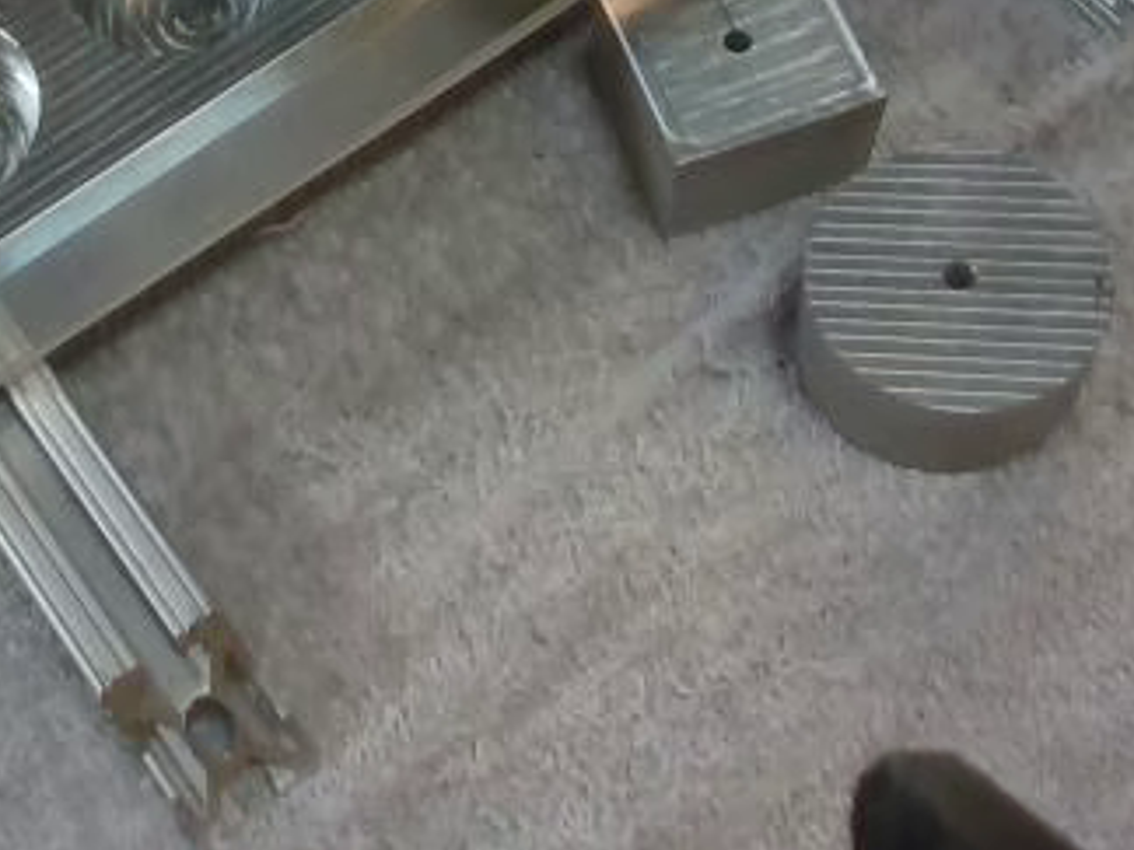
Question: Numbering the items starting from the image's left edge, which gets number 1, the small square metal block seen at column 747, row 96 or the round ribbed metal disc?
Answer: the small square metal block

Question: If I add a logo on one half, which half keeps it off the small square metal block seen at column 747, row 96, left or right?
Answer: left

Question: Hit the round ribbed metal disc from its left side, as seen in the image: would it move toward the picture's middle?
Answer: no

